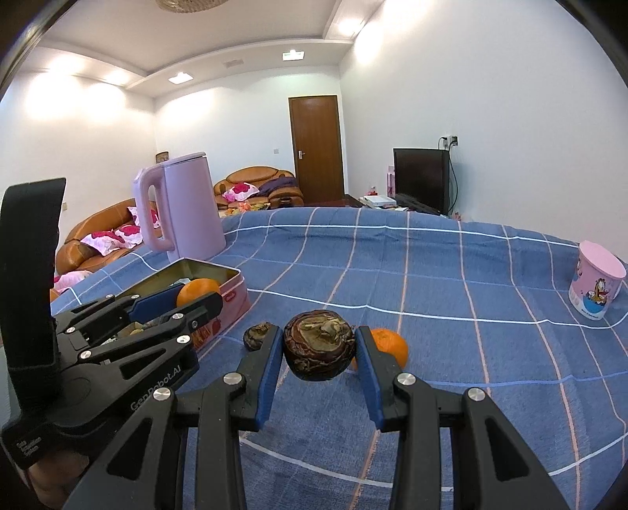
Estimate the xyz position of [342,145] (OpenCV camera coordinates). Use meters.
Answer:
(0.478, -2.260, 3.950)

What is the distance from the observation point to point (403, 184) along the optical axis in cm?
187.6

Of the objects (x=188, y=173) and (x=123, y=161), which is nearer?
(x=188, y=173)

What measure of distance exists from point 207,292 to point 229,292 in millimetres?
93

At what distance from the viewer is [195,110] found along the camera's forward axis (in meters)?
3.238

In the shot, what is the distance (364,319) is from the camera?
0.249m

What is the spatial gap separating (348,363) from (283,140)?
14.329ft

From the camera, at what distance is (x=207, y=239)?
17.56 inches

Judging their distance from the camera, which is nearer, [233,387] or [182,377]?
[233,387]

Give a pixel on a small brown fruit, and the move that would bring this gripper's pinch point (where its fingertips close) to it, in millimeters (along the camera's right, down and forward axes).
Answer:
(256,335), offset (-57, 24, 85)

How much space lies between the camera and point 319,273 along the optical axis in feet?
1.152

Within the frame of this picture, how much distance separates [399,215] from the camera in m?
0.386

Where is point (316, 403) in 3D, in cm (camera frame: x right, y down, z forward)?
(0.0, 10.2, 16.5)

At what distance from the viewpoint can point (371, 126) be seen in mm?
2640

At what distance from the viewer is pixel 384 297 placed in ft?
0.924

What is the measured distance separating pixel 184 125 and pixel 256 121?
1359 millimetres

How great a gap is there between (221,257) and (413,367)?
0.387 meters

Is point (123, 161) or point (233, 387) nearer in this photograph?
point (233, 387)

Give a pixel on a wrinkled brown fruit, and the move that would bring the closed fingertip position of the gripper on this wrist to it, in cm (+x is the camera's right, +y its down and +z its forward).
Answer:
[320,345], offset (0.1, -0.2, -2.2)
